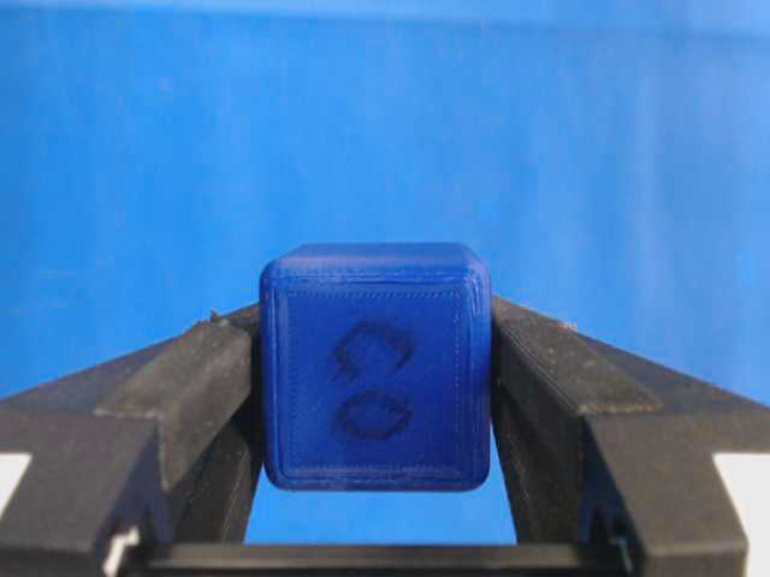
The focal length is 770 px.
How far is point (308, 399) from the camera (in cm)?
12.9
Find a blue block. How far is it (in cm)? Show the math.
Pixel: (378, 329)
Endpoints: (262, 366), (489, 366)
Apparent size = 489 − 262 = 227 px
Real size ≈ 3.8 cm
Distance = focal length × real size / apparent size = 770 × 3.8 / 227 = 12.9 cm
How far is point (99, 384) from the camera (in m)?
0.105
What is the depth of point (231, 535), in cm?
12.5
